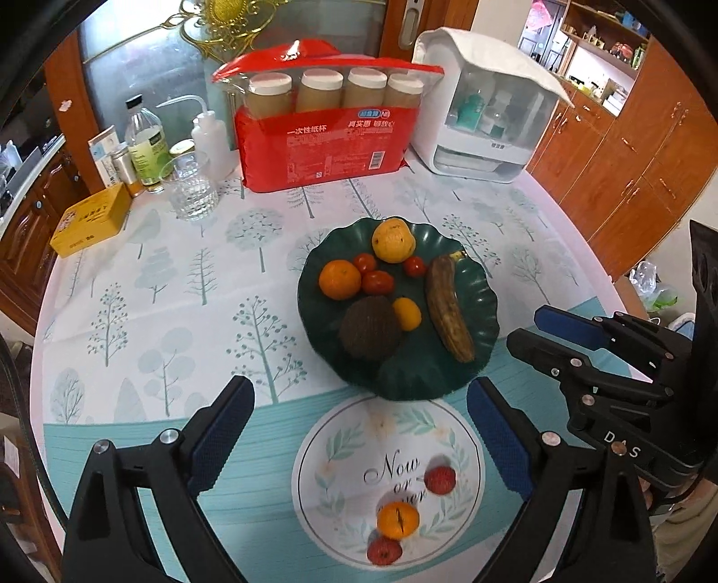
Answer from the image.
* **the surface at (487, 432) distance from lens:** 8.7 cm.
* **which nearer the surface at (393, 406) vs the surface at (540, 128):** The surface at (393, 406).
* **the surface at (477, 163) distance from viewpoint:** 47.1 cm.
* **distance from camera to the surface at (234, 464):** 22.2 cm.
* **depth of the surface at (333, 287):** 29.6 cm.
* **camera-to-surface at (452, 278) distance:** 31.7 cm.
